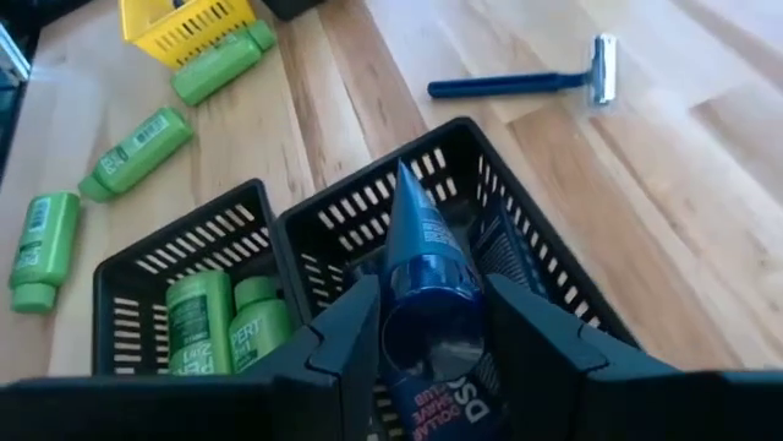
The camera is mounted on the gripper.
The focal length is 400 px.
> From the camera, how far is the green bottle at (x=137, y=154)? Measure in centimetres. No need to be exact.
Depth: 32 centimetres.
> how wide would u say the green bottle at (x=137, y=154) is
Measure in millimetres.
It's about 33 millimetres across.
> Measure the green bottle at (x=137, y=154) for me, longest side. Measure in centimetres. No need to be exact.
I make the green bottle at (x=137, y=154) about 10 centimetres.
